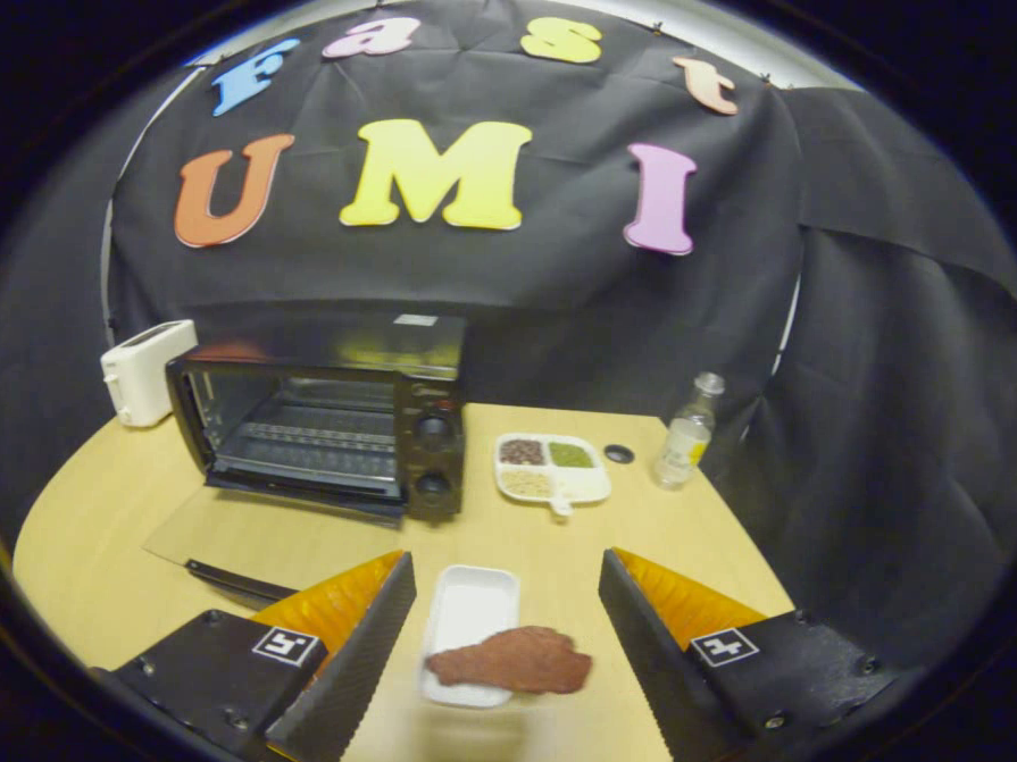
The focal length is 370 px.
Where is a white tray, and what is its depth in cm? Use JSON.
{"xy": [580, 484], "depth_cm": 49.6}
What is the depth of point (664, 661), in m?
0.067
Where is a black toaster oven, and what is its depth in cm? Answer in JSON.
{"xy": [317, 401], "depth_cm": 53.5}
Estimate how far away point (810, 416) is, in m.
0.621
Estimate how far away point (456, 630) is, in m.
0.273
